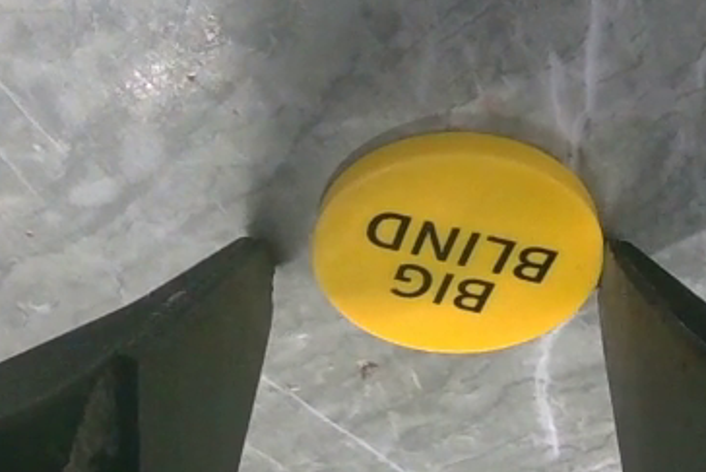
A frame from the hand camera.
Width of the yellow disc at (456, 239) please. roughly 4.9 cm
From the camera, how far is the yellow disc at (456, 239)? roughly 14.0 cm
